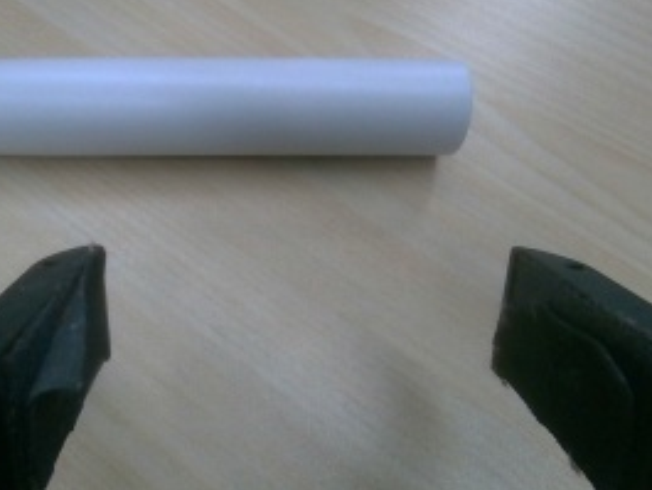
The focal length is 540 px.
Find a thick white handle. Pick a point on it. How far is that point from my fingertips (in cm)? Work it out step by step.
Where the fingertips would meet: at (294, 269), depth ≈ 11.2 cm
Thick white handle: at (99, 107), depth ≈ 13.3 cm
Forward = object depth − fingertip depth = 13.3 − 11.2 = 2.1 cm
Right of the fingertips ≈ -4.7 cm
Down from the fingertips ≈ -3.9 cm
Straight-line distance = √(forward² + right² + down²) = √(2.1² + (-4.7)² + (-3.9)²) = 6.5 cm
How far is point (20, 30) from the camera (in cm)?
17.0
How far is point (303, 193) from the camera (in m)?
0.149
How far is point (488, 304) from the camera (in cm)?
13.8
